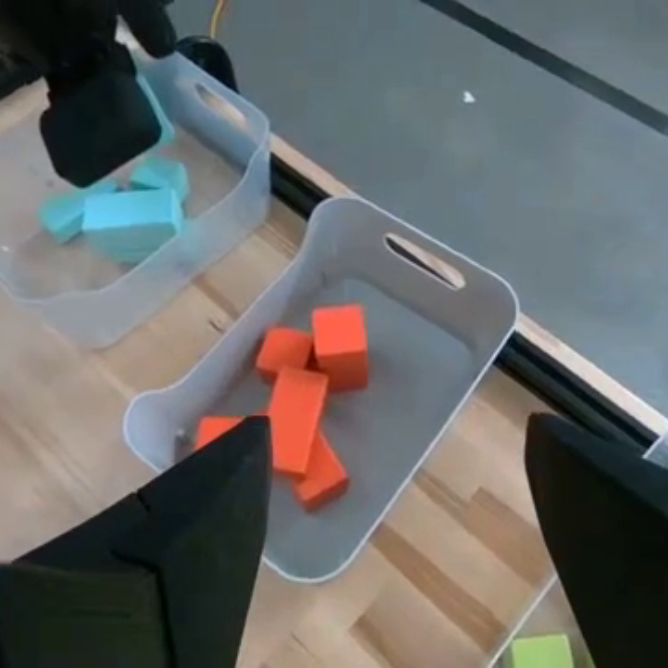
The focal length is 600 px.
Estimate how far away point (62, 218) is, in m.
0.455
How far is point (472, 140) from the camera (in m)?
1.714
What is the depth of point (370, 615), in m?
0.339
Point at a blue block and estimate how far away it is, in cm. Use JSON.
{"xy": [158, 173], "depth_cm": 44.3}
